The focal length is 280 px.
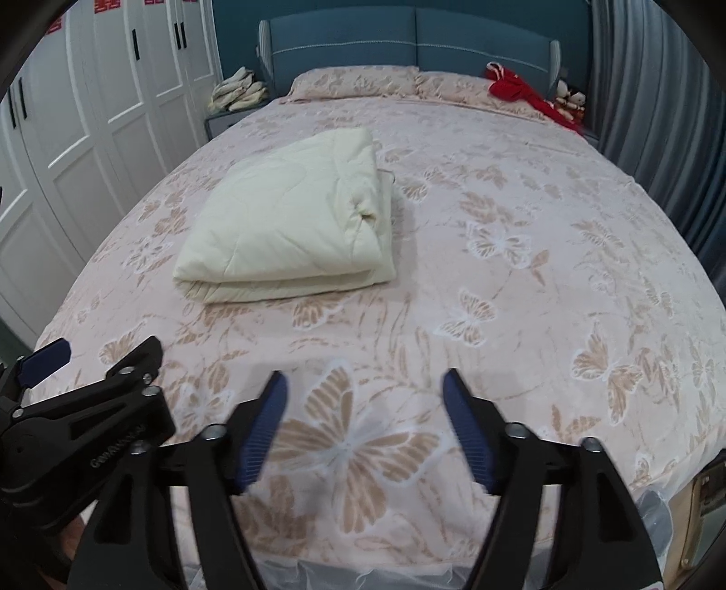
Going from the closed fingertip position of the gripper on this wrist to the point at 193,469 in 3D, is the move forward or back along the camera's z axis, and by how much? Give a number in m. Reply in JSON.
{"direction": "back", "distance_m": 0.074}

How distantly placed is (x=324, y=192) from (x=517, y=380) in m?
0.282

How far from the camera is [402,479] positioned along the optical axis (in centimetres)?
19.9

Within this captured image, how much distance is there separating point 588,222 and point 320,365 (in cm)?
59.6

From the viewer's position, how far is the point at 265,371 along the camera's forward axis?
26.7 centimetres

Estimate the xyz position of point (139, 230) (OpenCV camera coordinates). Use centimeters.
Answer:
(-50.3, -16.6, 46.2)

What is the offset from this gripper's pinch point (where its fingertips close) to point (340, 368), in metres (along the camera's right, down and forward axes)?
(-0.024, 0.026, 0.140)

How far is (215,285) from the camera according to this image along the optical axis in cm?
30.1

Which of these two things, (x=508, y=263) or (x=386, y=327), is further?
(x=508, y=263)

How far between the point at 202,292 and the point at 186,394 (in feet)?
0.403

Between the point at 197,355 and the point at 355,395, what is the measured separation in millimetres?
186

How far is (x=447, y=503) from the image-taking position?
18.4 cm

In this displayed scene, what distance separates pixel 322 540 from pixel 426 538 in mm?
86

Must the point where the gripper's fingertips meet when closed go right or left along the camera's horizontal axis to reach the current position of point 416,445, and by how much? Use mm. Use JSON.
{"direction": "right", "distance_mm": 44}

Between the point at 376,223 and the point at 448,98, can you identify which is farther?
the point at 448,98

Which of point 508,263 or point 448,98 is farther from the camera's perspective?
point 448,98

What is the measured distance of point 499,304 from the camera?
310 millimetres

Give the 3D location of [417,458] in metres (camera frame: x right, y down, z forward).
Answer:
(0.045, 0.130, 0.211)

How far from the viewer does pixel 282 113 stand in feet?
3.310

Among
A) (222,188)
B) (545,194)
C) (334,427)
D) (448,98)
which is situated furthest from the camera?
(448,98)

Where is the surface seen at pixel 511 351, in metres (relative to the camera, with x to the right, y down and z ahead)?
(0.158, 0.049, 0.269)

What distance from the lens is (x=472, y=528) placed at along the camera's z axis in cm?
16.9

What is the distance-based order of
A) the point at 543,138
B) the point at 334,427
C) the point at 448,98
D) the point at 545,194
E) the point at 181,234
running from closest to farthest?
the point at 334,427 → the point at 181,234 → the point at 545,194 → the point at 543,138 → the point at 448,98

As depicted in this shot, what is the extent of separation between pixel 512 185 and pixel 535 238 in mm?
195

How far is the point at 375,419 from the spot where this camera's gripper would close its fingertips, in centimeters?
12.4

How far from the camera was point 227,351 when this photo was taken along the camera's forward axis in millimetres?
283

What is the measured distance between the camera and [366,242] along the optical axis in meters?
0.267
